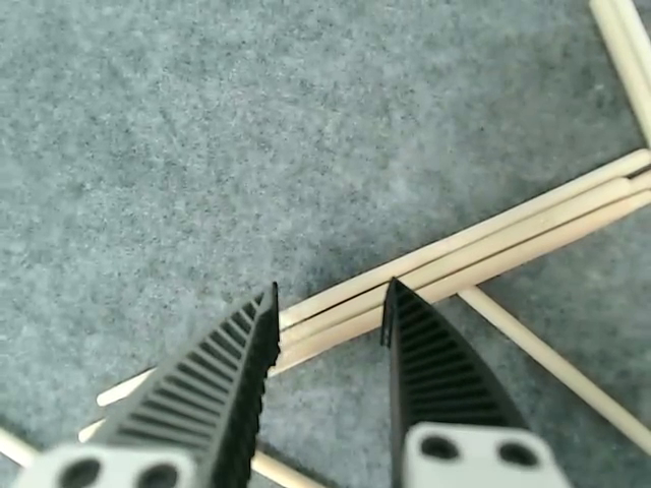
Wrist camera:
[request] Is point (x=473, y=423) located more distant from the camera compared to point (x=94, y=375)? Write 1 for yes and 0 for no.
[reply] 0
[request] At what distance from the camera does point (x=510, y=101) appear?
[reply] 153 mm
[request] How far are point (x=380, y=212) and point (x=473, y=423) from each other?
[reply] 83 mm
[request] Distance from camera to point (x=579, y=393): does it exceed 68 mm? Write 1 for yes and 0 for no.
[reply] 1
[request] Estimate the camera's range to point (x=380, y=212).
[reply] 154 mm
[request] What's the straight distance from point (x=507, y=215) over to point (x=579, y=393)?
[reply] 60 mm
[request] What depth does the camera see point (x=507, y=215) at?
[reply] 147 mm
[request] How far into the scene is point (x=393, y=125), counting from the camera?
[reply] 155 mm
